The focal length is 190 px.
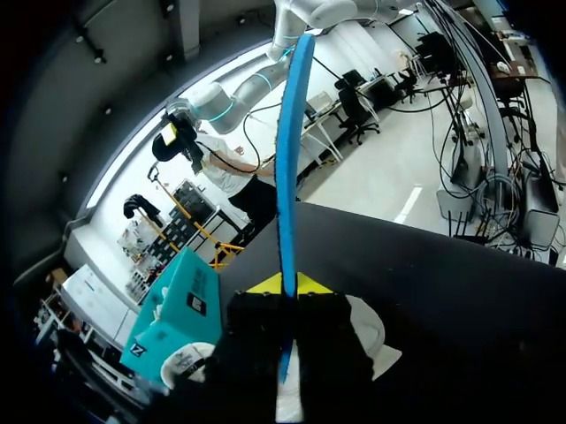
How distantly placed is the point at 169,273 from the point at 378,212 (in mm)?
1503

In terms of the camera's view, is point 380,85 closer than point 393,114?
No

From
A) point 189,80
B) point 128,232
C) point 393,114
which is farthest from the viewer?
point 393,114

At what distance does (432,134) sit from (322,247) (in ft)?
7.293

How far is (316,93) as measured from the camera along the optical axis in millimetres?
3191

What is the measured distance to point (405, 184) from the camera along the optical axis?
141.9 centimetres

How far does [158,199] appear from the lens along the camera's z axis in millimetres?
2510

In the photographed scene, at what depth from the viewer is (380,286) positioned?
0.215m

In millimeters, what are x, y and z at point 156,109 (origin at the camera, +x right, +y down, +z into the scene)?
(-1991, -1515, 2032)

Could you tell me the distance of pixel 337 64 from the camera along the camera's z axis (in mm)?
3043

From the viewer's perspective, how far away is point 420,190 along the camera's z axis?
1224 millimetres

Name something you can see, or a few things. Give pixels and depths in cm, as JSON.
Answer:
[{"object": "shoe", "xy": [376, 339], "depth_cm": 12.1}, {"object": "insole", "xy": [292, 159], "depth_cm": 7.5}, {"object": "shoebox", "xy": [178, 305], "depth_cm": 30.3}]

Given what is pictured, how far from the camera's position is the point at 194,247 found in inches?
112.98

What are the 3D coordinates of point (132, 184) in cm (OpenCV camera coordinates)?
(-260.4, -40.1, 231.3)

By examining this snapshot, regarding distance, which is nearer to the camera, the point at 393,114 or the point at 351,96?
the point at 351,96

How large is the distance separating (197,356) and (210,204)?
2.644 meters

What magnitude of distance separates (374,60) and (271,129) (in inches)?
130.12

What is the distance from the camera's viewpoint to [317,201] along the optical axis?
7.852 feet
